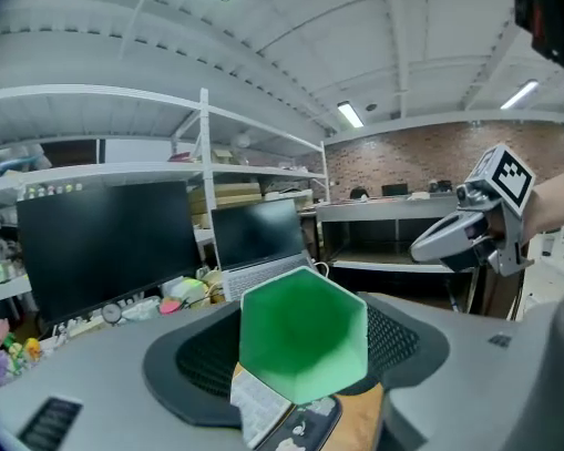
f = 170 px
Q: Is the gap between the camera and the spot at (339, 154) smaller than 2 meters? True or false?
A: False
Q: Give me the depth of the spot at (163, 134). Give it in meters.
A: 1.15
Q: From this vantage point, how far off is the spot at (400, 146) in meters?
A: 2.95
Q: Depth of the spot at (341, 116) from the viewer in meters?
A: 3.11
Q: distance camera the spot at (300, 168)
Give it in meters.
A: 1.96
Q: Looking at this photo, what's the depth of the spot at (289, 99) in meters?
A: 2.41
